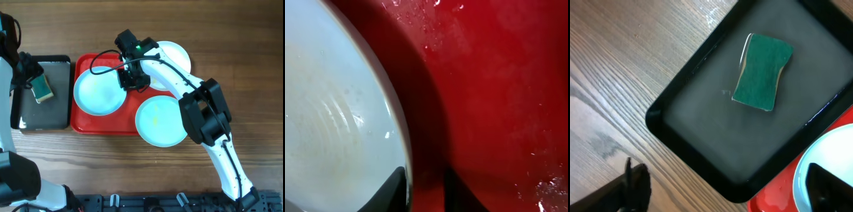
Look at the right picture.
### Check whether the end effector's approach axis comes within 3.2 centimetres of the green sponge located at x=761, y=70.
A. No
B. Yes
A

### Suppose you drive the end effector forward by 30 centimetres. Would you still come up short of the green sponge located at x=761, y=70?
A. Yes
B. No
B

